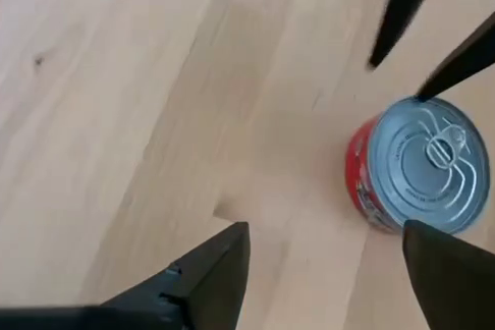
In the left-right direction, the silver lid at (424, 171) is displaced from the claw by 6 cm right.
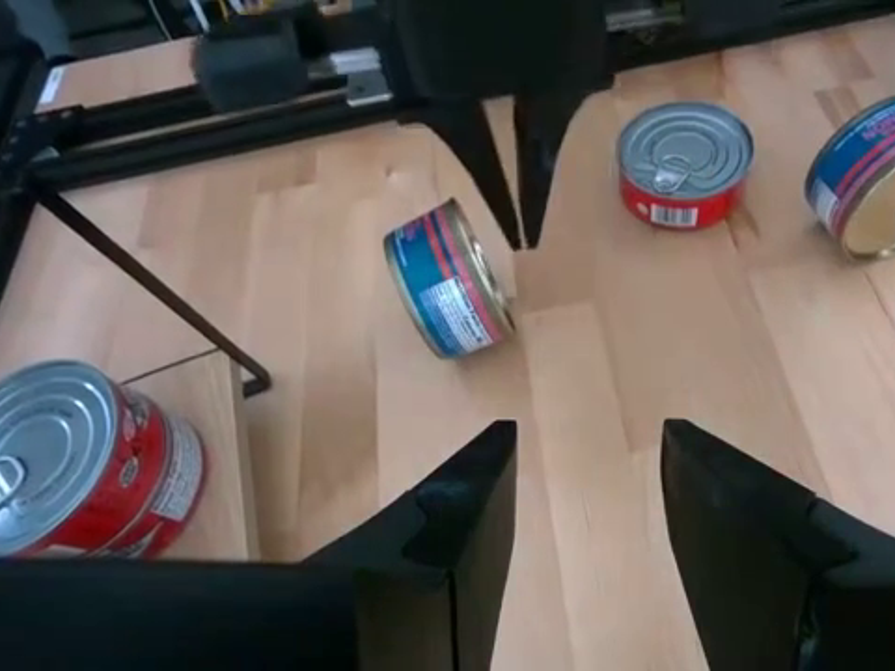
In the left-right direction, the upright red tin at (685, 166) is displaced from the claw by 8 cm right.
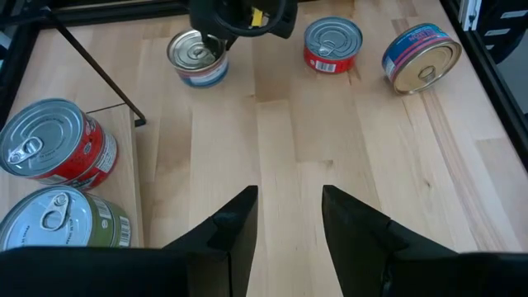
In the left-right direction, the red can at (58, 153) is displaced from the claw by 21 cm left.
